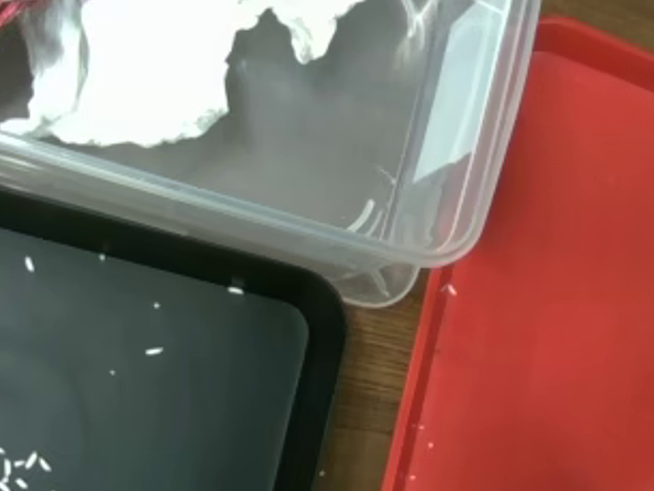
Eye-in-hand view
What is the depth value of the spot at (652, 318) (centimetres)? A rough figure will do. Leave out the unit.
36

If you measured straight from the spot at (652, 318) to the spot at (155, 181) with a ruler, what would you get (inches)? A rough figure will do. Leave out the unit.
11

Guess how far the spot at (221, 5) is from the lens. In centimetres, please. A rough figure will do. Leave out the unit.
32

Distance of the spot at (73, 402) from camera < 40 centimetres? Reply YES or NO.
YES

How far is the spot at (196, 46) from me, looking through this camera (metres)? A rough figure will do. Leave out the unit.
0.31

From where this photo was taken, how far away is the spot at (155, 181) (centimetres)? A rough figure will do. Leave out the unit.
23

